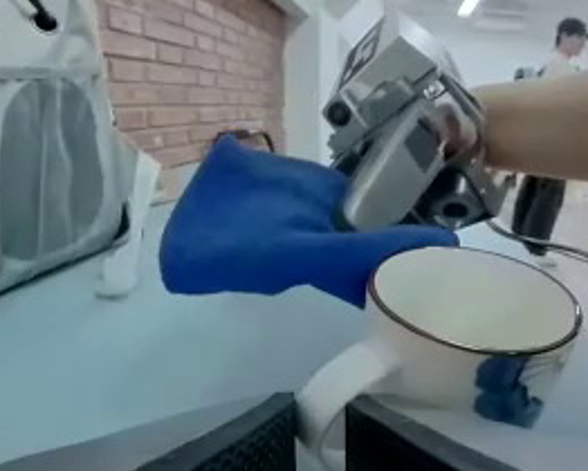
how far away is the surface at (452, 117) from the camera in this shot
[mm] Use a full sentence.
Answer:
Looking through the camera, the surface at (452, 117) is about 193 millimetres away.
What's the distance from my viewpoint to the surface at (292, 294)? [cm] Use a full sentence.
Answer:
The z-distance from the camera to the surface at (292, 294) is 29 centimetres.
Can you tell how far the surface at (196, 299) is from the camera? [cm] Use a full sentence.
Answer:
In this image, the depth of the surface at (196, 299) is roughly 28 centimetres.
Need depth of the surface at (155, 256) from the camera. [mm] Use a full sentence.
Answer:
The z-distance from the camera to the surface at (155, 256) is 364 millimetres.
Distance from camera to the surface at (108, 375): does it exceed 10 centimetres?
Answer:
Yes
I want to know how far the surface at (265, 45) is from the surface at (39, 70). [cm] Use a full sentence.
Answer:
The surface at (39, 70) lies at a distance from the surface at (265, 45) of about 141 centimetres.
